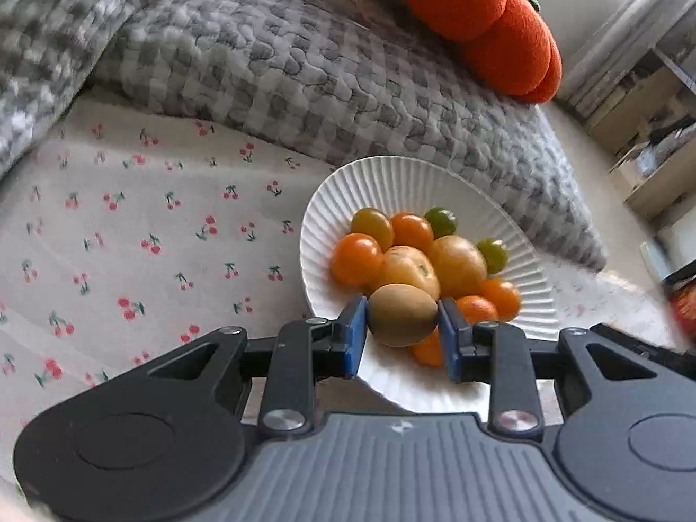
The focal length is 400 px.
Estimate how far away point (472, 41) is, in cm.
39.5
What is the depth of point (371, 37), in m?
0.38
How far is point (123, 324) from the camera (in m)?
0.17
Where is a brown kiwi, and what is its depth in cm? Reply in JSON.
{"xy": [403, 314], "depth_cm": 13.6}
